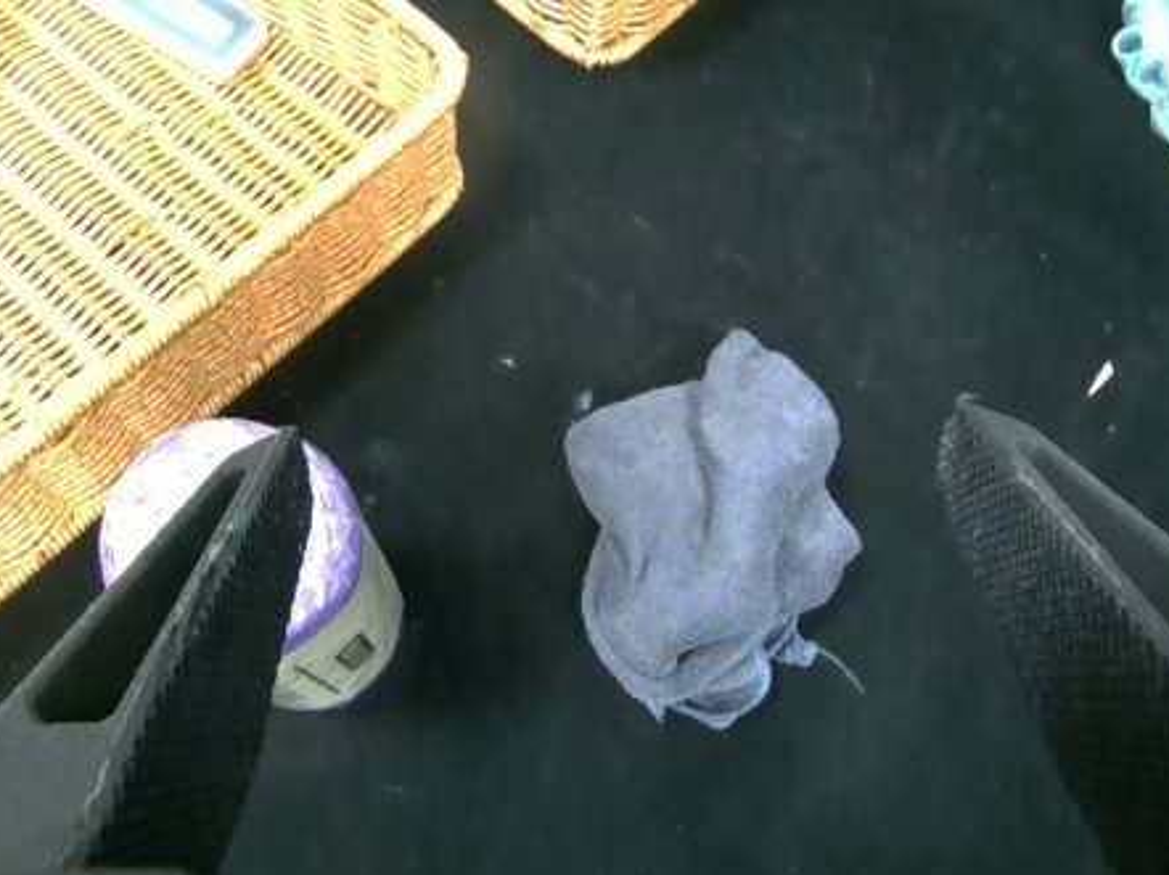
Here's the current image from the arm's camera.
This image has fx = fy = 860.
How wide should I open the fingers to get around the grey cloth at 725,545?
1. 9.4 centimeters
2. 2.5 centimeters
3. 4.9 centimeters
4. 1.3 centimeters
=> 1
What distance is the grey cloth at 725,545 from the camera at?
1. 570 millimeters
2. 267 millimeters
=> 2
